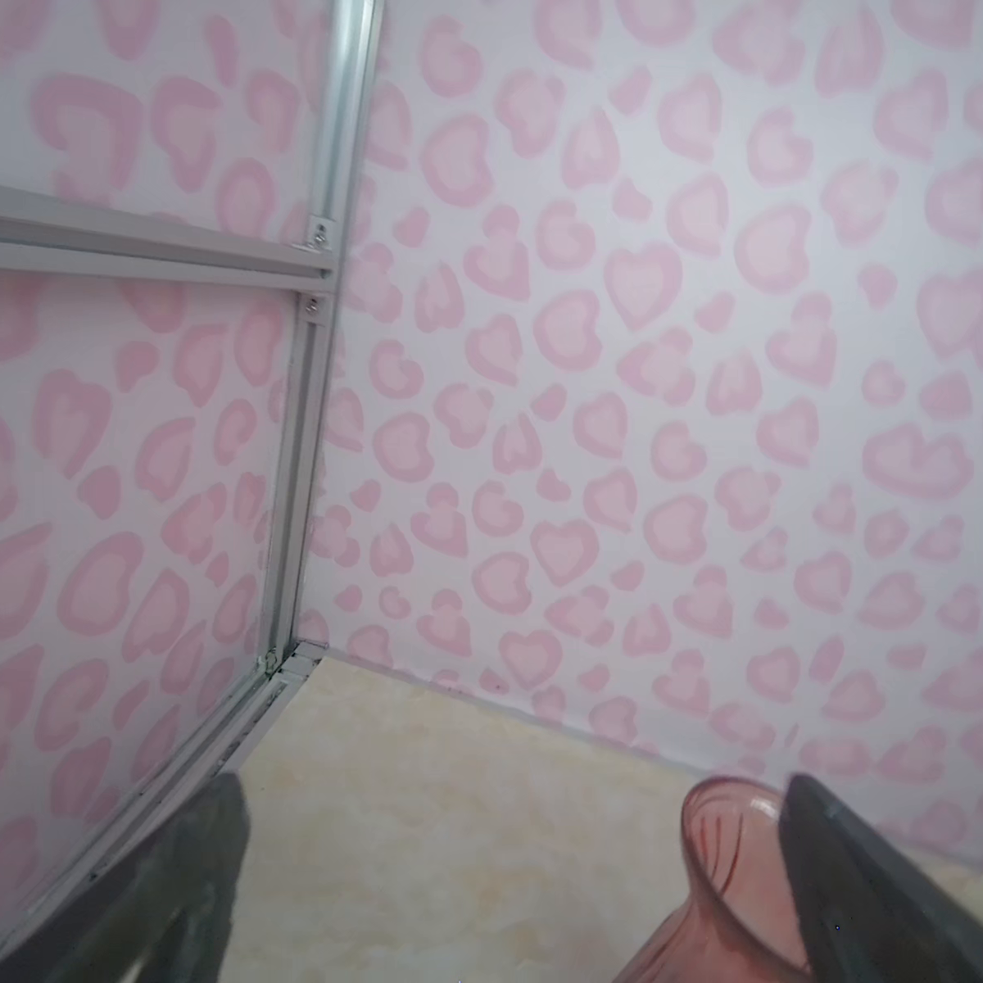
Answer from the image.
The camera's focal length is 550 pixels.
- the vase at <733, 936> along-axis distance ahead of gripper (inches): 2.5
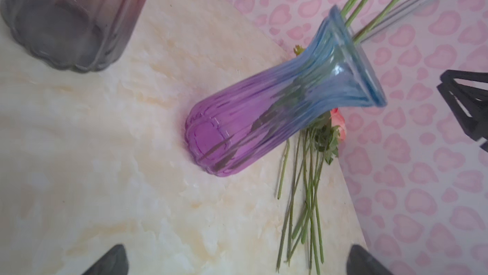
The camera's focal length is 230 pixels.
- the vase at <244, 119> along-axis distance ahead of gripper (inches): 7.0
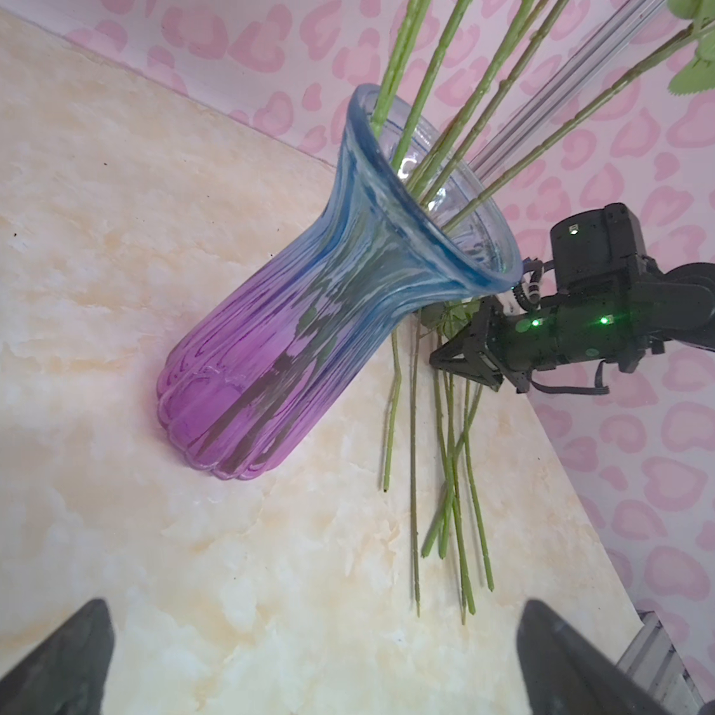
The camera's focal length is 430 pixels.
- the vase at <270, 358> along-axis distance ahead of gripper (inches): 5.9
